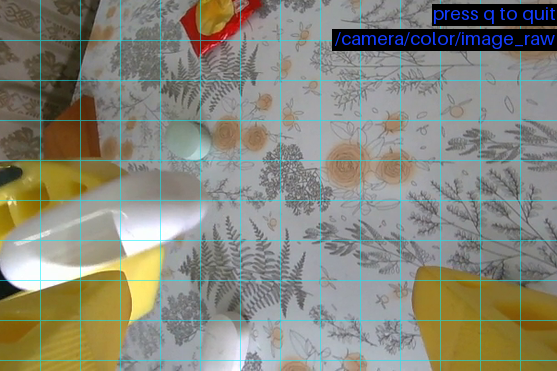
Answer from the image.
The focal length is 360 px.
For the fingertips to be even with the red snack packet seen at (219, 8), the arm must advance 38.9cm.
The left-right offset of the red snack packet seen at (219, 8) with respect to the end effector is 5.5cm left.
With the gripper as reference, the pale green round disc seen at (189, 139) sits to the left.
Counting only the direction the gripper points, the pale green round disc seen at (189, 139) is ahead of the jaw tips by 29.7cm.
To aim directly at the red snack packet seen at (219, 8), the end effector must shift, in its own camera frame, up.
